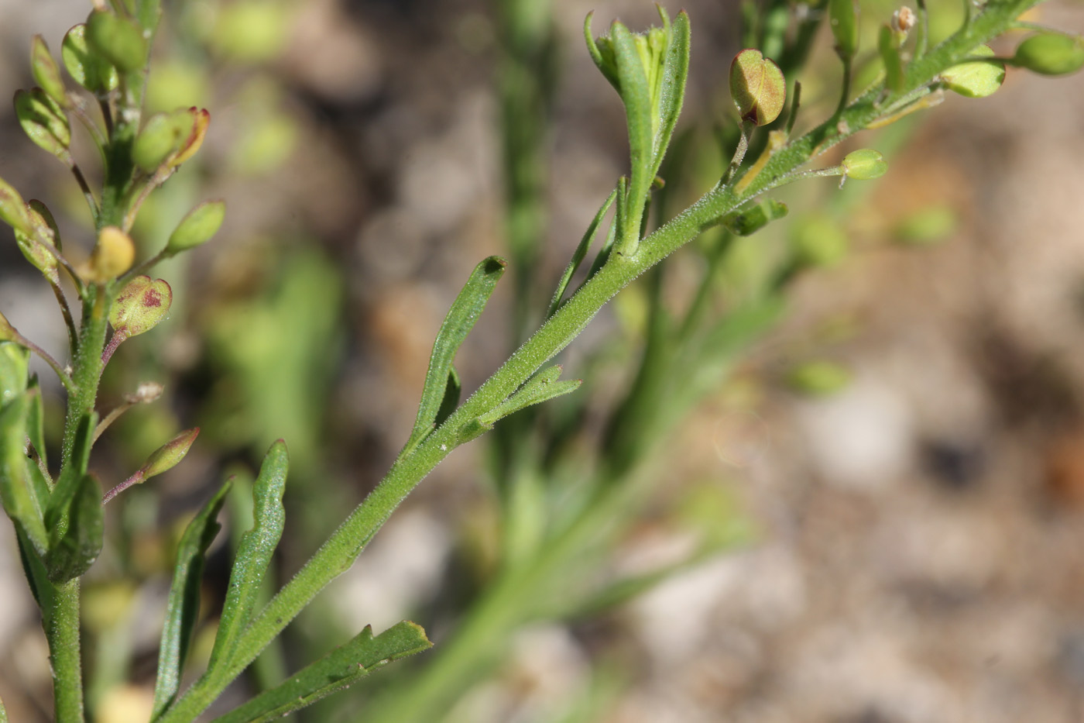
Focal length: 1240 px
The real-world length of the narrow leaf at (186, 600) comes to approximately 1 cm.
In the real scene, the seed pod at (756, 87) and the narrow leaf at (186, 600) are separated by 3 cm, point to point.
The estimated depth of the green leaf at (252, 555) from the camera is 5 cm.
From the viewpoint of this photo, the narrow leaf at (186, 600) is 5 cm away.
